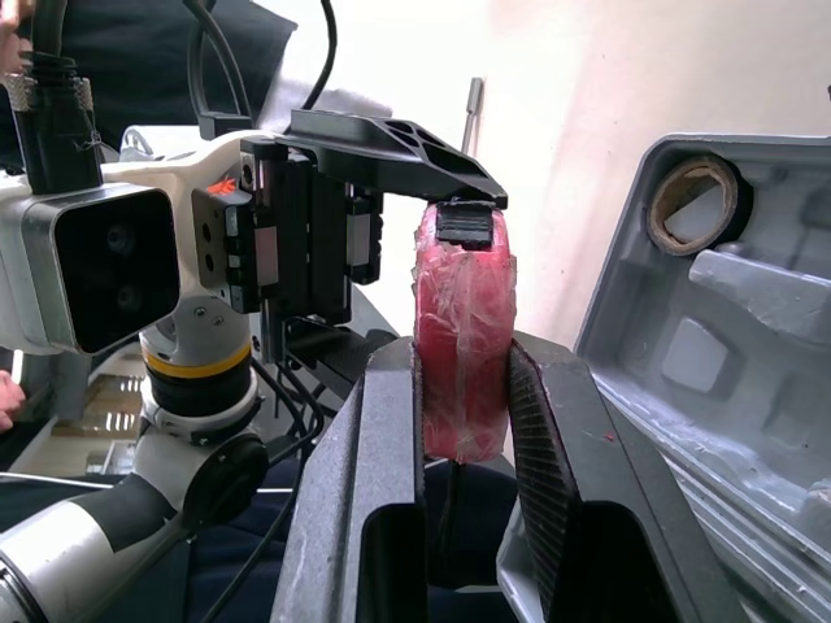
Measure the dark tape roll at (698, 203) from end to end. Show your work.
True size: about 4.2 cm
Edges: (647, 221), (750, 187)
Size in the image = sqrt((750 - 647)^2 + (221 - 187)^2) = 108 px
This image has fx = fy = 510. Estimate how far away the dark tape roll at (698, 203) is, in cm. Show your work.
Depth = focal length * true size / size in the image = 510 * 4.2 / 108 = 19.8 cm
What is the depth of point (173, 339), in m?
0.264
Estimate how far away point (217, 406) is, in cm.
30.3
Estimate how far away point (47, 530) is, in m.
0.271
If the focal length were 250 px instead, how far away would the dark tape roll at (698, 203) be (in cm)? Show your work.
Depth = focal length * true size / size in the image = 250 * 4.2 / 108 = 9.7 cm
